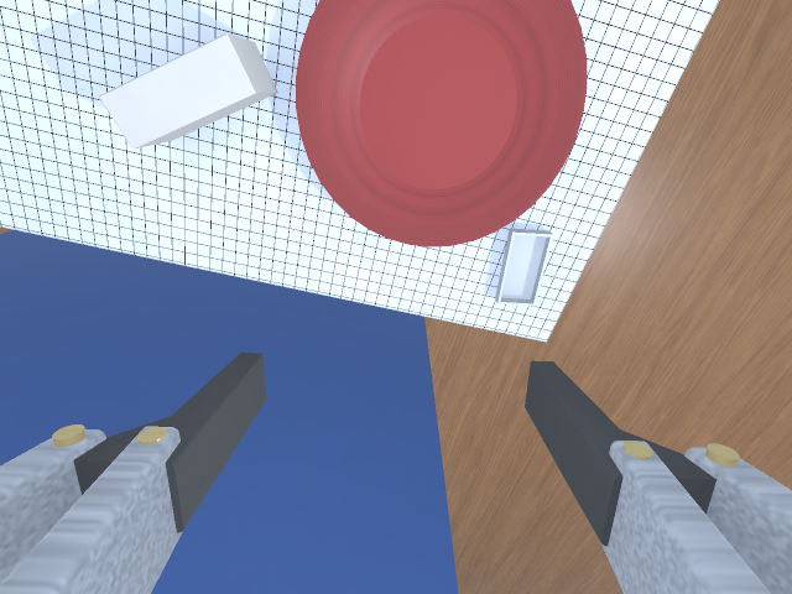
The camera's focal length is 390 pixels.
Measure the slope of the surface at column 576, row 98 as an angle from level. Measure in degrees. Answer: 18 deg.
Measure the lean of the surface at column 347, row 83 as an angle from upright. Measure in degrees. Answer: 68 deg.
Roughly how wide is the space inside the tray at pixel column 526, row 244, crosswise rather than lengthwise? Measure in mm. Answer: 30 millimeters.
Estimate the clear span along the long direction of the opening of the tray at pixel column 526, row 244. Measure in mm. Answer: 62 millimeters.
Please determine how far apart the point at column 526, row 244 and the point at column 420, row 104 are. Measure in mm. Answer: 142 millimeters.
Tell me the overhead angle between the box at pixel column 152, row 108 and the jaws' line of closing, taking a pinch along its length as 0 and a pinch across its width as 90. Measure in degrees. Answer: 22 deg.
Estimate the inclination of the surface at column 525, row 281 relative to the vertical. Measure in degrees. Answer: 90 deg.
